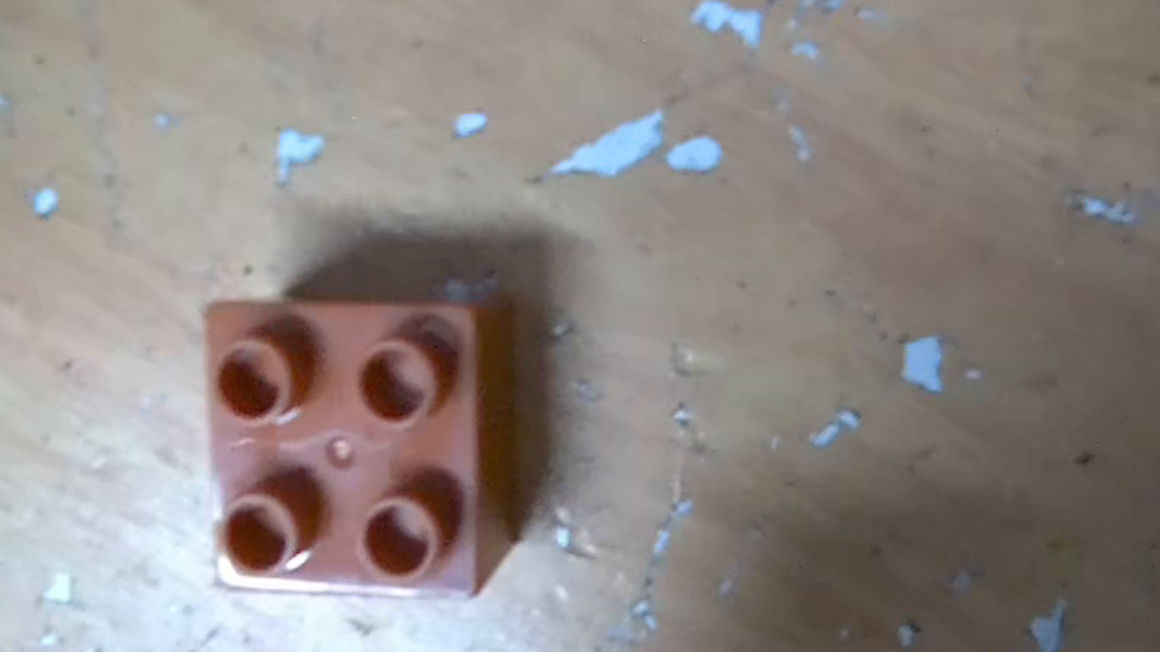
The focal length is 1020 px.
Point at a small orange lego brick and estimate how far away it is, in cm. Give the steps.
Location: (347, 389)
Edge pixels: (356, 303), (356, 591)
Apparent size = 591 - 303 = 288 px
Physical size ~ 3.1 cm
Depth = focal length * physical size / apparent size = 1020 * 3.1 / 288 = 11.0 cm
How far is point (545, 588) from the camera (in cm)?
13.6
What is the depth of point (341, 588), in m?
0.119
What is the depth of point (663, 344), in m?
0.130
